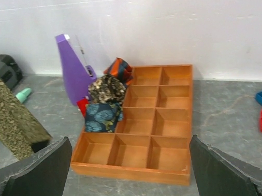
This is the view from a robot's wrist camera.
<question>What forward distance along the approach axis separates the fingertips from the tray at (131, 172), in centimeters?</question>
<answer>12.1 centimeters</answer>
